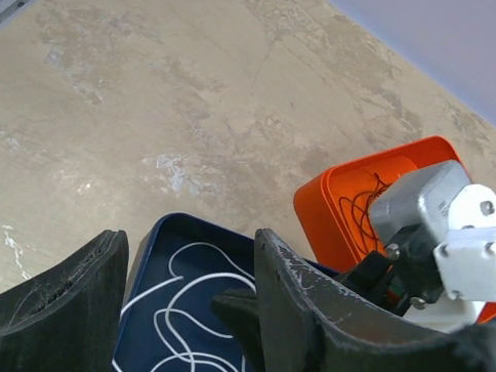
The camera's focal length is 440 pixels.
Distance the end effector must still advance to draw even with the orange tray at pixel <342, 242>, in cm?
13.6
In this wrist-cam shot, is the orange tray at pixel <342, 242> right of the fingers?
Yes.
